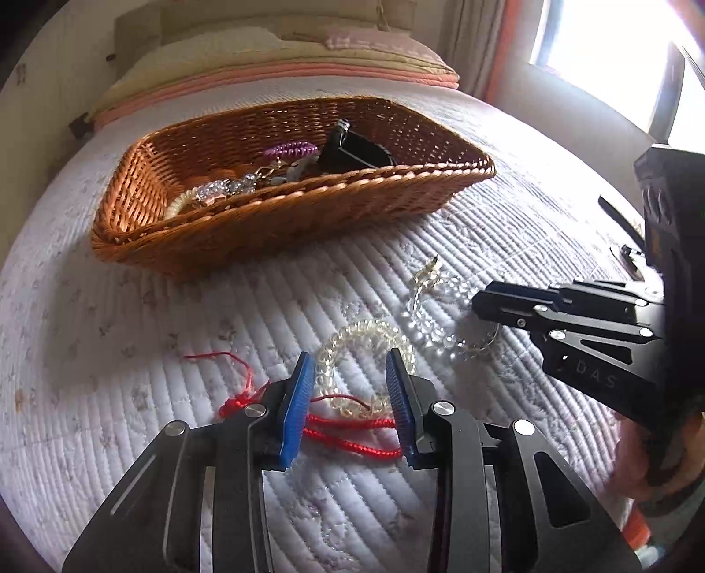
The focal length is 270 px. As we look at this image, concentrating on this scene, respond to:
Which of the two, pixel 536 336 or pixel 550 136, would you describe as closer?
pixel 536 336

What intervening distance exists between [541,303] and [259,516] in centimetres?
15.3

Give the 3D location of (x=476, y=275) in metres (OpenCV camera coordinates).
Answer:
(0.090, -0.012, 0.183)

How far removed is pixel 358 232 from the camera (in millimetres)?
194

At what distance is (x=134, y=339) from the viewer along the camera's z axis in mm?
122

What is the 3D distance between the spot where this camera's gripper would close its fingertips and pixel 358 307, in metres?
0.035

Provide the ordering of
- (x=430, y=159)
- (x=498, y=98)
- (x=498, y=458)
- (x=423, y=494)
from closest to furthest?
(x=498, y=458)
(x=423, y=494)
(x=430, y=159)
(x=498, y=98)

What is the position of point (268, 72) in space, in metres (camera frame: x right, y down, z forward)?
(-0.314, -0.813, 0.726)

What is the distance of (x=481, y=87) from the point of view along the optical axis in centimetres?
135.4

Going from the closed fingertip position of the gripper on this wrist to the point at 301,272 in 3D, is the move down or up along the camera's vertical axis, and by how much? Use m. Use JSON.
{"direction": "up", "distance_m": 0.047}

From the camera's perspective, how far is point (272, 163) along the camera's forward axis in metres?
0.202

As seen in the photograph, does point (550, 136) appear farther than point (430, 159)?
Yes

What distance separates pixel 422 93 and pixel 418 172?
0.885 m

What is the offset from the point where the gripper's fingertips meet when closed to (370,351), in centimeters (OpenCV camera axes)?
(1.0, -0.4, 0.7)

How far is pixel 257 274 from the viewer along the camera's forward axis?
6.33 inches

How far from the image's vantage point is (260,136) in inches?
8.92

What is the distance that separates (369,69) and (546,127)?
1.198 m

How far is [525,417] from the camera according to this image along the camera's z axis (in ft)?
0.390

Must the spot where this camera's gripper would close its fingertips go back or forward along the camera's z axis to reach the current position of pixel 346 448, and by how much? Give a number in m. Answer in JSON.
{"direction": "back", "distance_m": 0.024}

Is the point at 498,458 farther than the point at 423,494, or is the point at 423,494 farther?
the point at 423,494

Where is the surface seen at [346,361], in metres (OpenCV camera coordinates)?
(-0.003, 0.035, 0.134)

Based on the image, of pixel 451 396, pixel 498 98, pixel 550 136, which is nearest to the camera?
pixel 451 396

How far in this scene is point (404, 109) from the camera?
0.241m

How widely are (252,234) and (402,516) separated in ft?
0.519

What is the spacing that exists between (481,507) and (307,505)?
81 mm

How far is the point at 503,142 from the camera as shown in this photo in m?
0.464

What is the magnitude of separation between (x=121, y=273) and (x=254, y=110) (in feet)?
0.623
